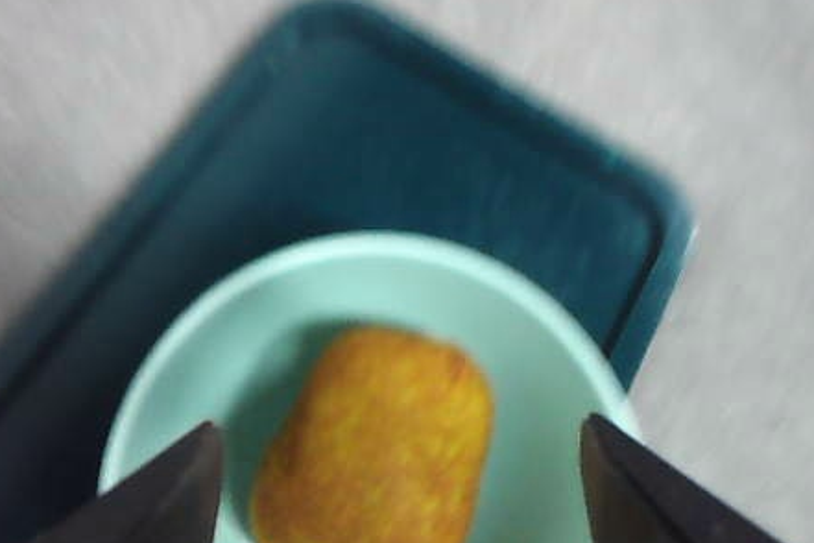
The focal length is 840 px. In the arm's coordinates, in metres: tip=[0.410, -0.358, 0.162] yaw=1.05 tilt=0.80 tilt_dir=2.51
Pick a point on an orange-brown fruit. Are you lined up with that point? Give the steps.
Orange-brown fruit: at (364, 494)
Going straight down, the gripper lands at: (372, 513)
Offset right in the picture: about -0.002 m
Offset up in the picture: about 0.004 m
Picture right, in the arm's axes = (cos(yaw), sin(yaw)) = (cos(1.05), sin(1.05)) = (0.498, 0.867)
Picture up, in the arm's axes = (-sin(yaw), cos(yaw)) = (-0.867, 0.498)
Move = offset right * picture right + offset up * picture up = -0.002 * (0.498, 0.867) + 0.004 * (-0.867, 0.498) = (-0.004, 0.000) m
New position = tip + move = (0.410, -0.358) + (-0.004, 0.000) = (0.406, -0.358) m
Distance to move = sqrt((-0.004)^2 + 0.000^2) = 0.004 m
Lined up (within 0.02 m)? 0.004 < 0.02, so yes
